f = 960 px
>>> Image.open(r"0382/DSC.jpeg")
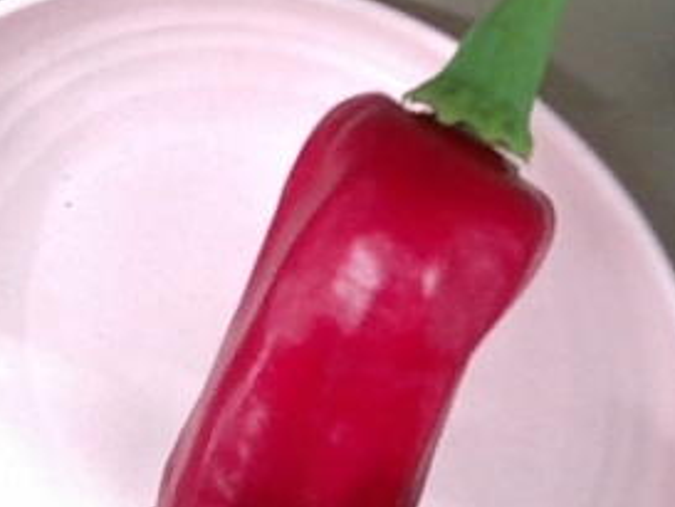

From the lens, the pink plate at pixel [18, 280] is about 22.4 centimeters away.
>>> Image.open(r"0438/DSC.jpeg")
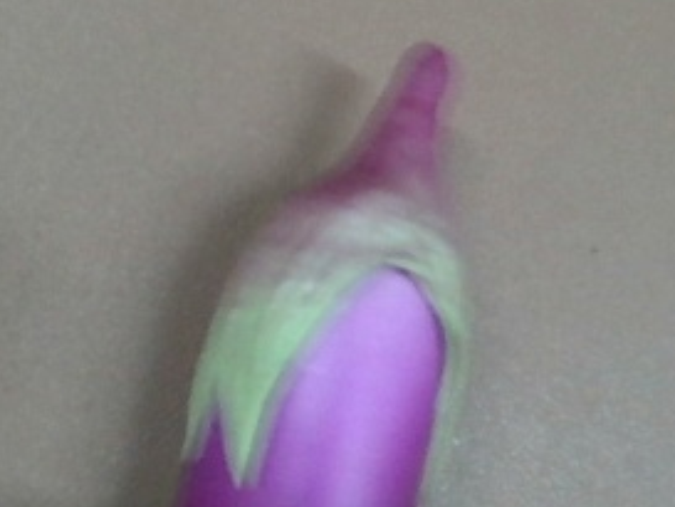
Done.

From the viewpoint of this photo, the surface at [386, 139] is 14.9 centimeters away.
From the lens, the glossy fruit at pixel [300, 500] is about 12.8 centimeters away.
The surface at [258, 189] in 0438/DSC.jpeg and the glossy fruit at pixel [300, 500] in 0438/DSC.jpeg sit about 5.7 centimeters from each other.
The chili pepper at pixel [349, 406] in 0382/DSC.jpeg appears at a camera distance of 10.6 centimeters.
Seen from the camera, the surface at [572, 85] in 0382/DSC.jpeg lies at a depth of 18.5 centimeters.
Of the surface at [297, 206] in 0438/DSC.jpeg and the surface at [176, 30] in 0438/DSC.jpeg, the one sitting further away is the surface at [176, 30] in 0438/DSC.jpeg.
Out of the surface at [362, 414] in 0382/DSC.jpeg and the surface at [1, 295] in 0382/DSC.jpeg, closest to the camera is the surface at [362, 414] in 0382/DSC.jpeg.
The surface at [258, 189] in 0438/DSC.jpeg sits 16.4 centimeters from the camera.
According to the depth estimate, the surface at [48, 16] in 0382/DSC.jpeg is 17.9 centimeters from the camera.
